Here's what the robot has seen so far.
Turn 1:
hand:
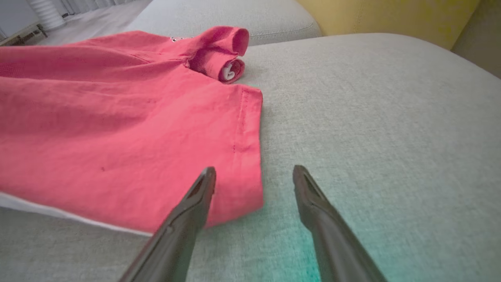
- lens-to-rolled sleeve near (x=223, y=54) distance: 0.206 meters
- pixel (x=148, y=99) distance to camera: 0.177 meters
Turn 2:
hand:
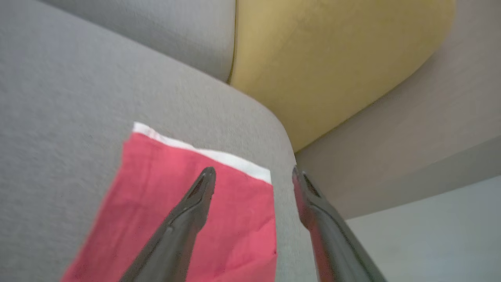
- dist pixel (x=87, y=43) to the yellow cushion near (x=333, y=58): 0.379 meters
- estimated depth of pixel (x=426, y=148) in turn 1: 0.142 meters
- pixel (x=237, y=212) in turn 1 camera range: 0.117 meters
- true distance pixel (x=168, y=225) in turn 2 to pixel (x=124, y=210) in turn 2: 0.118 meters
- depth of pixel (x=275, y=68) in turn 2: 0.384 meters
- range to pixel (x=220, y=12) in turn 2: 0.529 meters
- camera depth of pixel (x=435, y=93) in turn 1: 0.184 meters
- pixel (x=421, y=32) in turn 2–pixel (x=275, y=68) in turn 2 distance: 0.271 meters
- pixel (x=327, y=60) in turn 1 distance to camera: 0.240 meters
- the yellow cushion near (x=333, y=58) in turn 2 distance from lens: 0.356 meters
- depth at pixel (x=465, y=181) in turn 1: 0.123 meters
